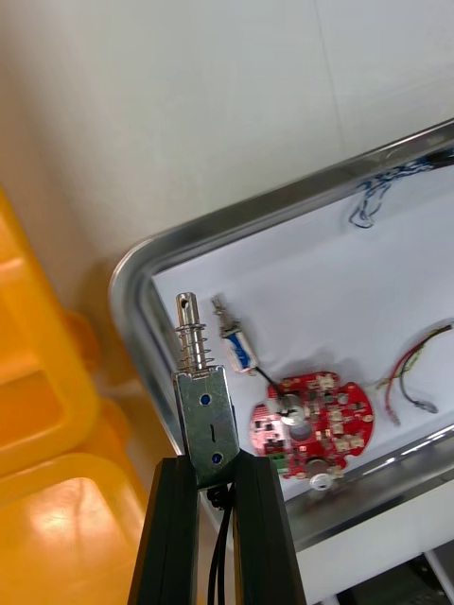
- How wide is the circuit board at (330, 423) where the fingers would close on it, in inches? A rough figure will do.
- About 4 in, judging by the image.
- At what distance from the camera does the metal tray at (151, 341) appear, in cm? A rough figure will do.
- Maybe 22 cm.
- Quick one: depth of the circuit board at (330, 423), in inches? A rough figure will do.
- About 11 in from the camera.
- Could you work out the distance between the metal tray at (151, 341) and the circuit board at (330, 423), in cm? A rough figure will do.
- Roughly 14 cm.
